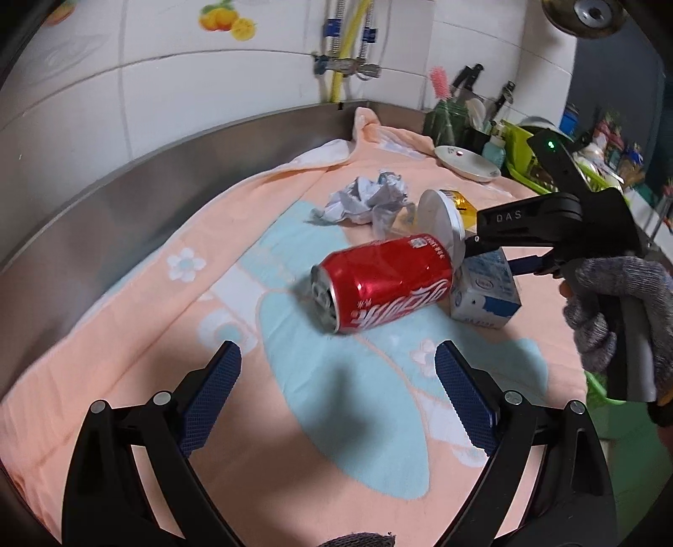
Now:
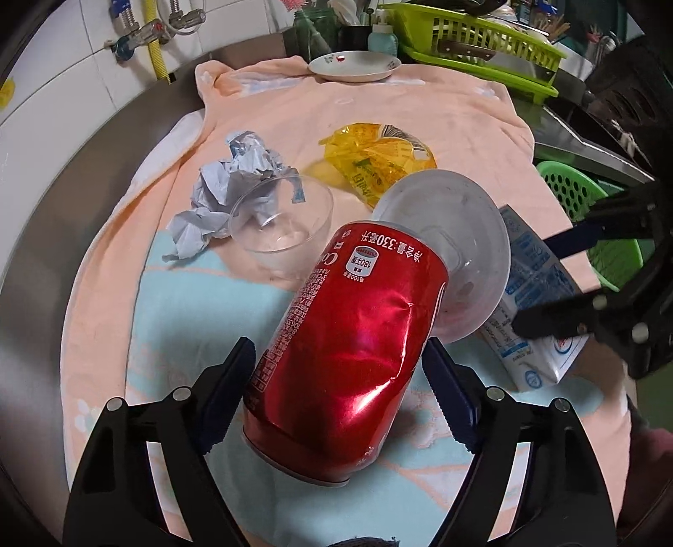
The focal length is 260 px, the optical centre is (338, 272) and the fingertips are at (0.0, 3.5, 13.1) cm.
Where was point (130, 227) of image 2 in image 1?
[283, 184]
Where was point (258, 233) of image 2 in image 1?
[372, 231]
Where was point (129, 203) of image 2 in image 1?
[291, 169]
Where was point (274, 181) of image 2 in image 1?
[400, 206]
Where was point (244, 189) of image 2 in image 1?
[384, 200]
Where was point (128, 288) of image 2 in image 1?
[269, 214]
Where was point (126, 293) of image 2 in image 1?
[267, 216]
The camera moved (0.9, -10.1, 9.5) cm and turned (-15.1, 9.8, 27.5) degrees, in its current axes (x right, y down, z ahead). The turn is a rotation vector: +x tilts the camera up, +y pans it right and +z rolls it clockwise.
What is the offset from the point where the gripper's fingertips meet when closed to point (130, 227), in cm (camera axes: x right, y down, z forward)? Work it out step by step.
In image 1: (283, 184)
Lens distortion: too large to triangulate
Depth ~ 20.0 cm
Right of the camera ~ -21.4 cm
Down from the camera ~ -4.7 cm
From the fingertips = (right, down, depth) - fingertips = (-21.4, -4.7, 20.0) - (0.0, 3.5, 13.1) = (-21.4, -8.2, 6.9) cm
Is that point where the fingertips would close? no
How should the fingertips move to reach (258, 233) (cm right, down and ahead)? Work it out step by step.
In image 1: (372, 231)
Lens distortion: small
Without the rotation = (372, 231) rotated by (15.1, -9.8, -27.5) degrees = (288, 157)
Parallax in y = 157 - 233 = -76 px
Pixels from centre = 157 - 272 = -115 px
Depth = (focal length * move down - pixels from centre * move ahead) / parallax = (260 * (-10.1) - (-115) * 9.5) / (-76) = (-2626 - (-1092.5)) / (-76) = -1533.5 / (-76) = 20.2 cm
Right of the camera ~ -6.6 cm
Down from the camera ~ -3.2 cm
From the fingertips = (right, down, depth) - fingertips = (-6.6, -3.2, 20.2) - (0.0, 3.5, 13.1) = (-6.6, -6.7, 7.1) cm
Is that point where the fingertips would close? no
